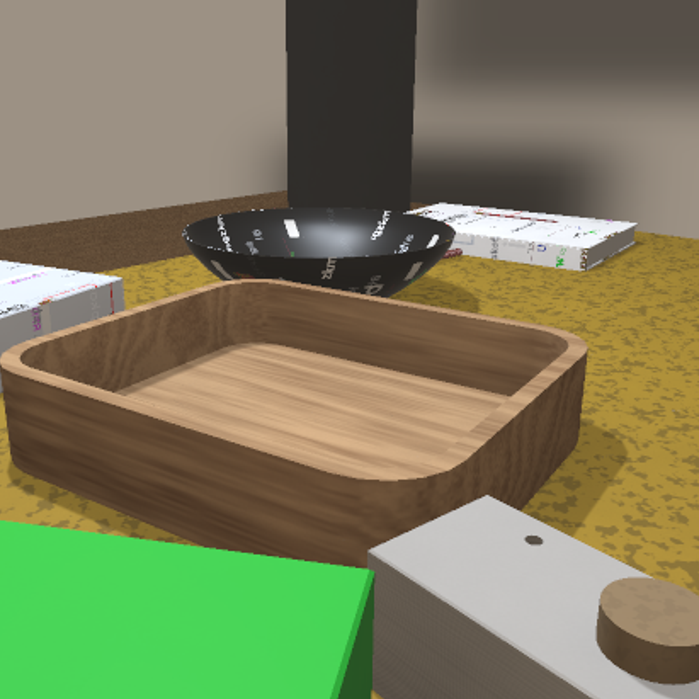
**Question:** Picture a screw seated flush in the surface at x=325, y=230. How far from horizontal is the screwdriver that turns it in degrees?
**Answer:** ~40 deg

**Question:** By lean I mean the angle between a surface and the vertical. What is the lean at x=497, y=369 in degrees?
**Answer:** ~0 deg

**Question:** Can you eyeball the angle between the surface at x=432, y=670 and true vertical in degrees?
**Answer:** ~0 deg

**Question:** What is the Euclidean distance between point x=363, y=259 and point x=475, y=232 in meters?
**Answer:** ~0.24 m

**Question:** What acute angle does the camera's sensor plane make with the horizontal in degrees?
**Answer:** ~71 deg

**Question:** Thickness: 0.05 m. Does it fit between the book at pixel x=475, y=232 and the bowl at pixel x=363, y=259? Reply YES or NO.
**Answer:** YES

